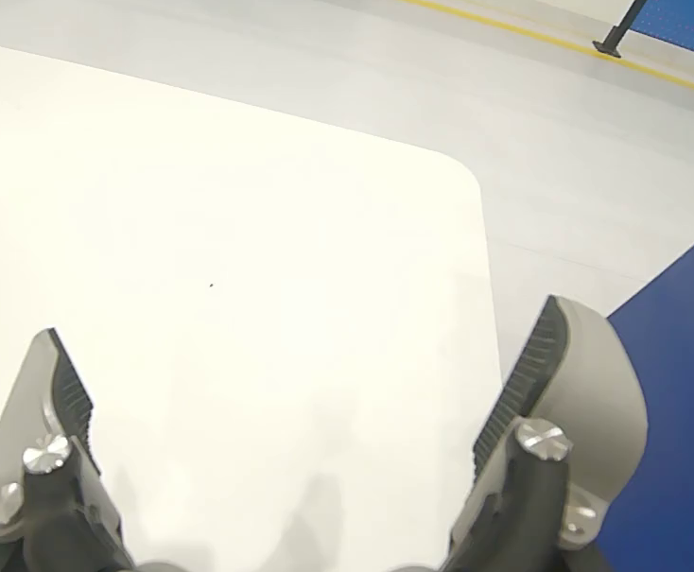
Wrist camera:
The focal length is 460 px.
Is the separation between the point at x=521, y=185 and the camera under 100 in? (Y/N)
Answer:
Y
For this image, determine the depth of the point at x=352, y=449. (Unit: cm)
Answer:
29.1 cm
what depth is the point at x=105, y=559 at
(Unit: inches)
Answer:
2.4 in
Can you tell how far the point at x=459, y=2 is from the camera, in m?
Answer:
2.638 m
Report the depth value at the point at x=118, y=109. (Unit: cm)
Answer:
44.6 cm
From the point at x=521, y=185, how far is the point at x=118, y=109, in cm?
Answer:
167.5 cm
